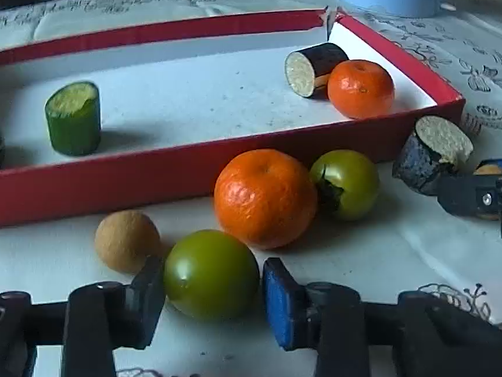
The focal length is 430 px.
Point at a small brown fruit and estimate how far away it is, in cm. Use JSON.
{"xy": [128, 241], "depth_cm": 16.7}
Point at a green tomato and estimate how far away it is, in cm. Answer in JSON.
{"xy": [210, 273], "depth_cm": 13.5}
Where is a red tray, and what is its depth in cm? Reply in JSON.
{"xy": [65, 193], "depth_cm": 19.3}
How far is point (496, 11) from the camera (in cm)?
60.6
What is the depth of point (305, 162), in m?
0.213
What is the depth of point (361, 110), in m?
0.266
